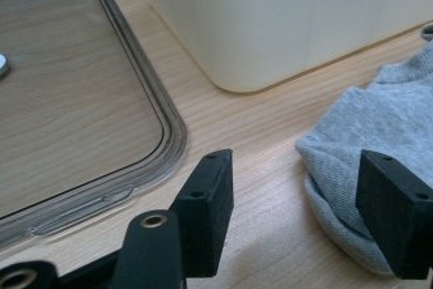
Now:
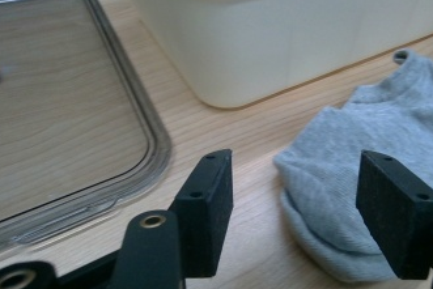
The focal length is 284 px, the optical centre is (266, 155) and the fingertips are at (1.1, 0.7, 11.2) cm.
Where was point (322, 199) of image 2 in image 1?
[351, 185]
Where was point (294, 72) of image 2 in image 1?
[313, 55]
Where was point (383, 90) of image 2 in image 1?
[412, 69]
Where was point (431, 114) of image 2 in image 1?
out of view
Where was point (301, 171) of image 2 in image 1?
[326, 156]
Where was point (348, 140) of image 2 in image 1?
[375, 122]
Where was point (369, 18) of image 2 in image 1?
out of view
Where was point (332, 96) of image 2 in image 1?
[355, 77]
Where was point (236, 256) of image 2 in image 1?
[258, 248]
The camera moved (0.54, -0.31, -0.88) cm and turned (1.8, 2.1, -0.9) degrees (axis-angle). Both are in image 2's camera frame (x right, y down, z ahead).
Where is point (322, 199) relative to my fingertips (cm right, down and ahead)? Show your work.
Match in image 1: (351, 185)
Lens distortion: small
With the camera's turn undone = (351, 185) rotated by (-1.8, -2.1, 0.9) degrees = (340, 195)
Parallax in x = 340 − 322 = 18 px
Pixels from centre = 340 − 266 = 74 px
Depth = (focal length × move right − pixels from centre × move ahead) / parallax = (284 × 0.54 − 74 × (-0.88)) / 18 = (153.36 − (-65.12)) / 18 = 218.48 / 18 = 12.1 cm
Right of the camera = (x − centre x) × depth / focal length = (322 − 266) × 12.1 / 284 = 2.4 cm
Down from the camera = (y − centre y) × depth / focal length = (199 − 155) × 12.1 / 284 = 1.9 cm
Offset = (right, down, depth) − fingertips = (2.4, 1.9, 12.1) − (1.1, 0.7, 11.2) = (1.3, 1.2, 0.9) cm
Would closing now pinch that exact spot? maybe
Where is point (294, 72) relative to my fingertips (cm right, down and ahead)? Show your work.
Match in image 1: (313, 55)
Lens distortion: small
With the camera's turn undone = (313, 55) rotated by (-1.8, -2.1, 0.9) degrees = (303, 66)
Parallax in x = 303 − 294 = 9 px, too small to triangulate
Depth by eye ≈ 19.1 cm
Right of the camera = (x − centre x) × depth / focal length = (294 − 266) × 19.1 / 284 = 1.9 cm
Down from the camera = (y − centre y) × depth / focal length = (72 − 155) × 19.1 / 284 = -5.6 cm
Offset = (right, down, depth) − fingertips = (1.9, -5.6, 19.1) − (1.1, 0.7, 11.2) = (0.8, -6.3, 7.9) cm
Would closing now pinch that exact spot? no
